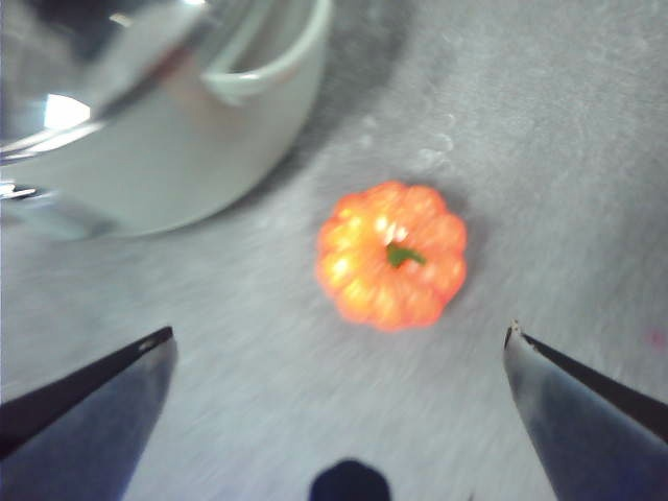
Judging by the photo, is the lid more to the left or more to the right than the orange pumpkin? Left.
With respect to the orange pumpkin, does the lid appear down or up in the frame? Up.
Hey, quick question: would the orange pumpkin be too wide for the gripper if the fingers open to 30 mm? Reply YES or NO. YES.
